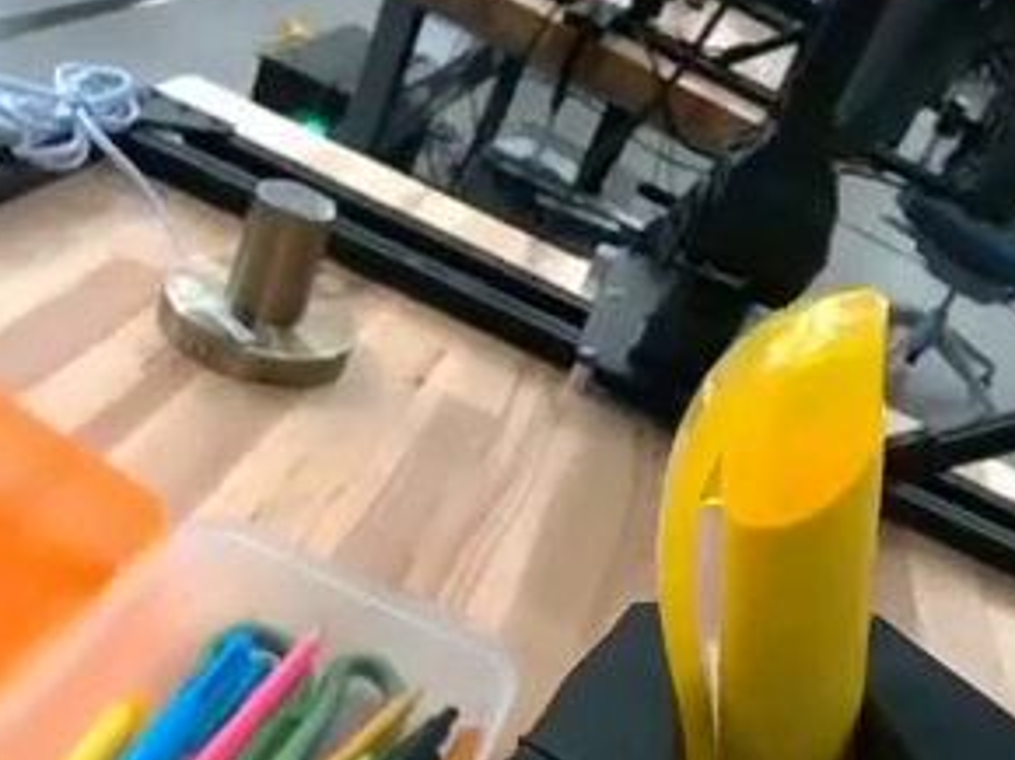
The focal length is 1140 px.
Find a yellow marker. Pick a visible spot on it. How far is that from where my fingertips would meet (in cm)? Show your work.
Where the fingertips would meet: pixel (785, 674), depth ~ 11.0 cm
Yellow marker: pixel (775, 541), depth ~ 7.9 cm
Ahead = object depth - fingertip depth = 7.9 - 11.0 = -3.1 cm
Right of the fingertips ~ -0.3 cm
Down from the fingertips ~ -1.5 cm
Straight-line distance = sqrt(ahead**2 + right**2 + down**2) = sqrt((-3.1)**2 + (-0.3)**2 + (-1.5)**2) = 3.5 cm
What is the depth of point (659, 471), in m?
0.667
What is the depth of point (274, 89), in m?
2.773
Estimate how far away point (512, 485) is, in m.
0.585
